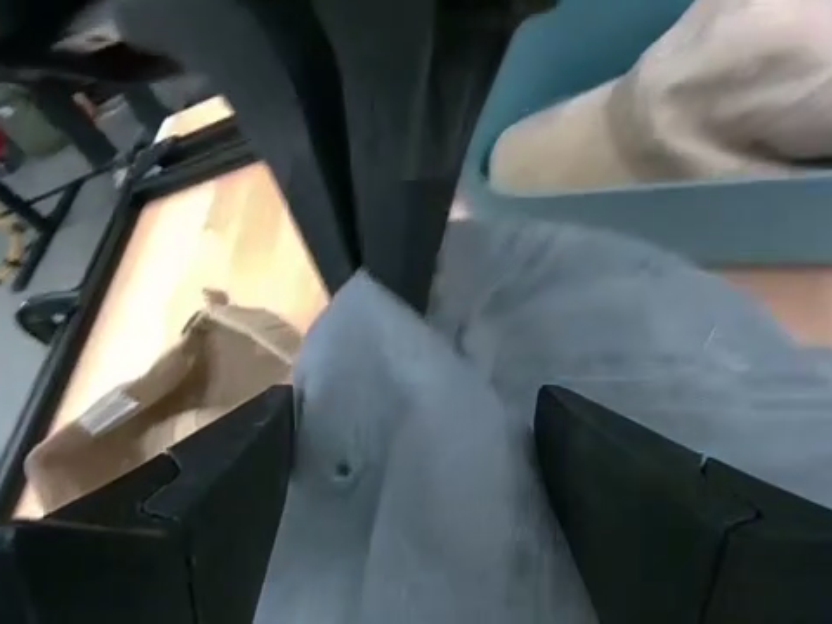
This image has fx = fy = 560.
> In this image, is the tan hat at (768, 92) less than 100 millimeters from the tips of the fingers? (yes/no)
no
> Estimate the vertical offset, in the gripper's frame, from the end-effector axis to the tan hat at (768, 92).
65 millimeters up
